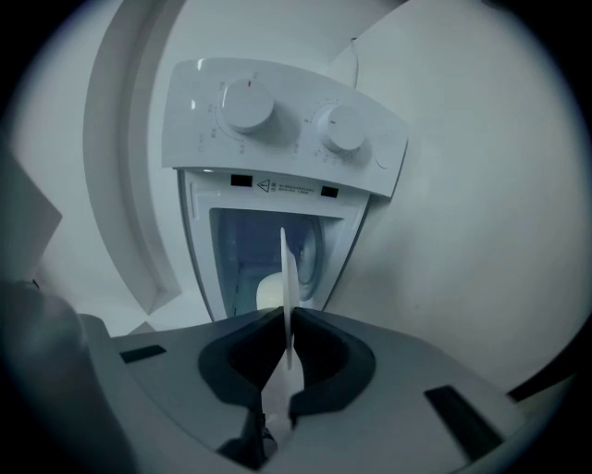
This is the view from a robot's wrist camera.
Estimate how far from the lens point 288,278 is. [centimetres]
10.7

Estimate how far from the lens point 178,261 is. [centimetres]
50.1

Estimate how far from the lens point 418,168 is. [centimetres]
12.6

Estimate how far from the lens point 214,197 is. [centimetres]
13.3

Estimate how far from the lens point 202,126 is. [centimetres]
7.5

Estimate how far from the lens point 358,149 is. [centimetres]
11.4

